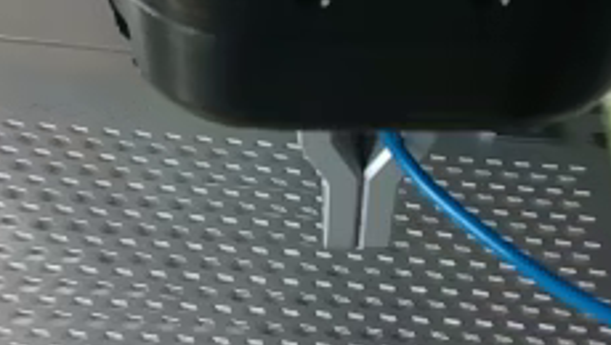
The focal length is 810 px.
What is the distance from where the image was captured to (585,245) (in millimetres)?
531

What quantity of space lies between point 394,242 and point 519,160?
116 mm

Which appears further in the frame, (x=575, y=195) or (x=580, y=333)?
(x=575, y=195)

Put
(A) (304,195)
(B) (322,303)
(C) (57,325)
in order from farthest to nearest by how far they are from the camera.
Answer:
(A) (304,195) → (B) (322,303) → (C) (57,325)

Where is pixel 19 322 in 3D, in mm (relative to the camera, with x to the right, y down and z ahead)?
(-160, 84, 451)

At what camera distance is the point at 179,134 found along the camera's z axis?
531mm

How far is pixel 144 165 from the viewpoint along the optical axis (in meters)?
0.51

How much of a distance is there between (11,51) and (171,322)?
0.22 m

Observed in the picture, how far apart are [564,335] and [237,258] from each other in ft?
0.67

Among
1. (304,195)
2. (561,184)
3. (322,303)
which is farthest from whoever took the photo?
(561,184)

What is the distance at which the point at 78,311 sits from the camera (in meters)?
0.46

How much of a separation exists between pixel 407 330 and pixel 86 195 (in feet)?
0.70

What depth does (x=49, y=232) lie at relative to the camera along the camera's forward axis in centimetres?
48.1

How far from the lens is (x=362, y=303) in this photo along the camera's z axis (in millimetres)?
489

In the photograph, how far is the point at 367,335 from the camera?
0.48m

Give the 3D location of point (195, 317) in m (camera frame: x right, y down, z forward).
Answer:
(-0.064, 0.084, 0.467)

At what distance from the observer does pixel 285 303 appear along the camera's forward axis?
1.572 feet

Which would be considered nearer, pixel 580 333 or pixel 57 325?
pixel 57 325

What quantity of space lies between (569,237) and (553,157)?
0.06 m

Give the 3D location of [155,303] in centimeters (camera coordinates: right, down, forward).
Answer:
(-8.8, 7.7, 46.9)

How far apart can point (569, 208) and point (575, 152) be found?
0.05 m

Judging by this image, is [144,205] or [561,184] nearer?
[144,205]

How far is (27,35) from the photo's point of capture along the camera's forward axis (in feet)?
1.82
